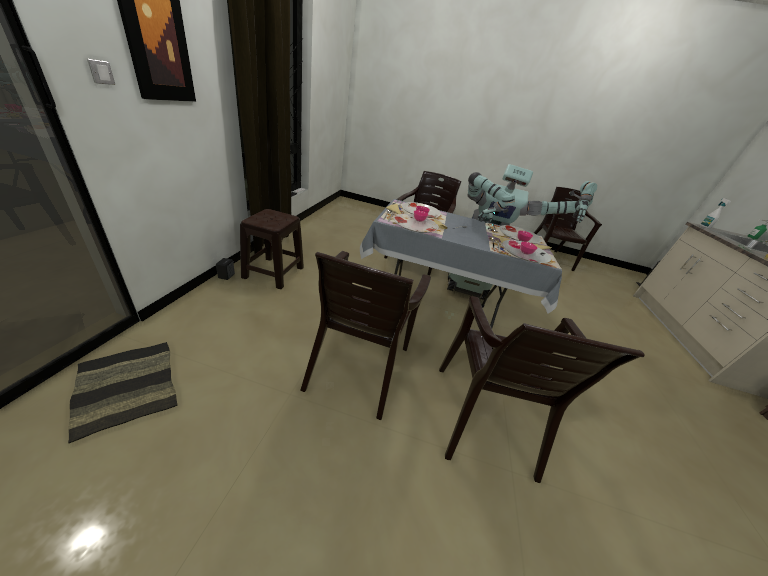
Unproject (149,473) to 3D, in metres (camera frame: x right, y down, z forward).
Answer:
(-0.955, 0.756, 1.160)

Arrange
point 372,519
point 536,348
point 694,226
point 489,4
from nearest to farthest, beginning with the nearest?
point 536,348
point 372,519
point 694,226
point 489,4

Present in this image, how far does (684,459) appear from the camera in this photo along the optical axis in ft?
5.389

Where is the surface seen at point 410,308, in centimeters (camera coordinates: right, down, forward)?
(11.9, 9.2, 127.8)

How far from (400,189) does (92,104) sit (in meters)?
3.441

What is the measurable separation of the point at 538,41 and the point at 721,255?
2778mm

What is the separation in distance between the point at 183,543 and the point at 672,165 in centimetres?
527.7

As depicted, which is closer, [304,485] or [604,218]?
[304,485]

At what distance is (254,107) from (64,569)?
8.329 feet

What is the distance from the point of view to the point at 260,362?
1.693 meters

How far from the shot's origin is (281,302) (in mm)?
2173

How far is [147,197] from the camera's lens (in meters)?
1.617

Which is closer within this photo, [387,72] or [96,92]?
[96,92]

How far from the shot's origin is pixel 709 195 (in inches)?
133.54

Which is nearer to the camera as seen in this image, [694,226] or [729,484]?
[729,484]

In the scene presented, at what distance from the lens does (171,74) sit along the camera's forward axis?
1.534m

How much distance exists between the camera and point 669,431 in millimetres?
1791

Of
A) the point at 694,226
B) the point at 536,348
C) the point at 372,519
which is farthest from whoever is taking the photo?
the point at 694,226

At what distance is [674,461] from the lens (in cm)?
162.1

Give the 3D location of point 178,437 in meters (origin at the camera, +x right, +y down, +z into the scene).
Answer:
(-0.929, 0.676, 1.287)

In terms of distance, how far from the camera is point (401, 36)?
132.61 inches

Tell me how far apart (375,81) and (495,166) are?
190.8cm

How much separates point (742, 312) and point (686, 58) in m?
2.645
